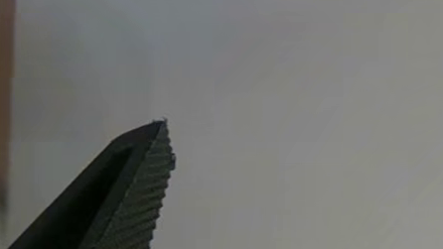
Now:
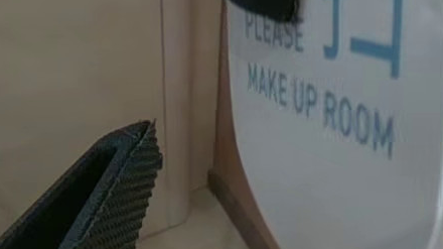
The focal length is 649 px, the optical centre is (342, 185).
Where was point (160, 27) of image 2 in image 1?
out of view
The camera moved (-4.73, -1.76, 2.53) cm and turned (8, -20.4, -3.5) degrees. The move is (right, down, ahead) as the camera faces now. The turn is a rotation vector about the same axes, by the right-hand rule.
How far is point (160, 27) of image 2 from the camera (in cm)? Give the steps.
In image 1: out of view, so can't triangulate
Estimated depth ~ 82.8 cm
